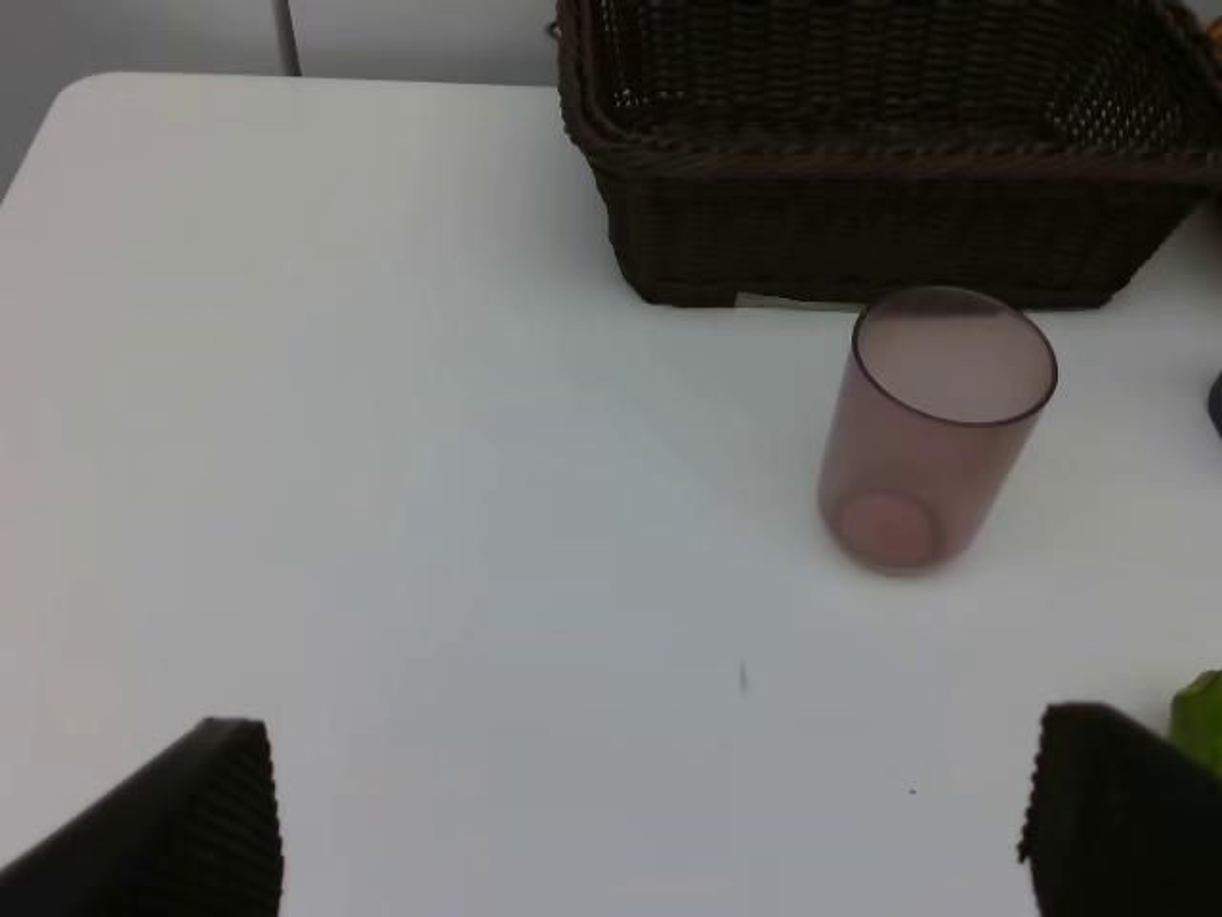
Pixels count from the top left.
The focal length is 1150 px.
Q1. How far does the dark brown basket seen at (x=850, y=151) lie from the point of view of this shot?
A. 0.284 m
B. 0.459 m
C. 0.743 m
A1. B

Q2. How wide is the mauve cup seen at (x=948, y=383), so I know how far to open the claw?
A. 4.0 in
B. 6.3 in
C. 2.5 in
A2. C

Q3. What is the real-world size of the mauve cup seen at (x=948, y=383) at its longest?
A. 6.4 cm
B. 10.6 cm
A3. B

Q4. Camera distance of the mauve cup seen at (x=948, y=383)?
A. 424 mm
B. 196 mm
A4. A

